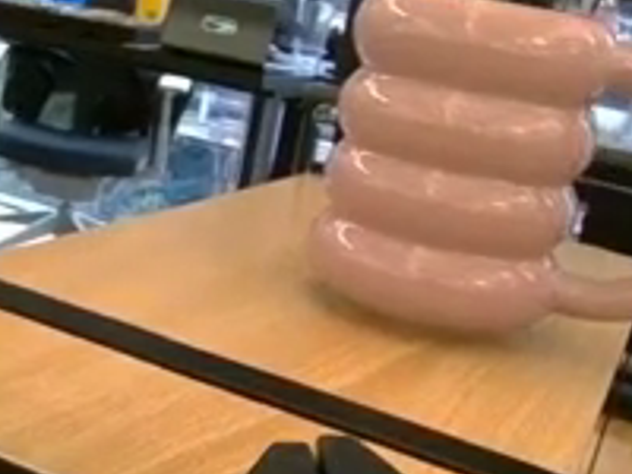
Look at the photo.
<question>For this image, determine the depth of the surface at (485, 39).</question>
<answer>About 12.2 in.</answer>
<question>I want to know how far the surface at (146, 251) is from the surface at (485, 39).</question>
<answer>About 5.3 in.</answer>
<question>how far away is the surface at (146, 251) from the camera in this shot</question>
<answer>About 14.2 in.</answer>
